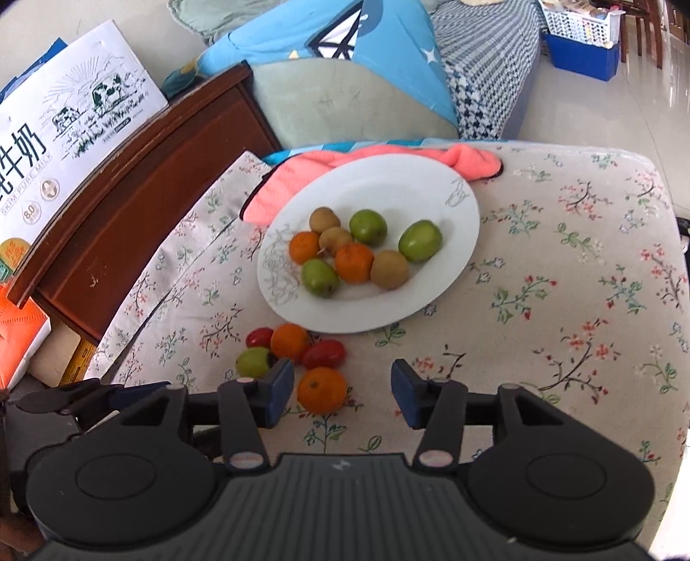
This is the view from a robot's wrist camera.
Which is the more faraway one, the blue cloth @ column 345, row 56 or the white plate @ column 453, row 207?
the blue cloth
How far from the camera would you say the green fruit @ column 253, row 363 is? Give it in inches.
8.8 inches
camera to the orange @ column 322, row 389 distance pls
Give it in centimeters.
18.9 centimeters
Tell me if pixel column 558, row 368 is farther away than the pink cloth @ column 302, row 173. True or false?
false
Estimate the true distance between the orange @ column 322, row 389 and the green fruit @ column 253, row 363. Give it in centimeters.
6.3 centimeters
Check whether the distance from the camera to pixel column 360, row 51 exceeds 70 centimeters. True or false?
false
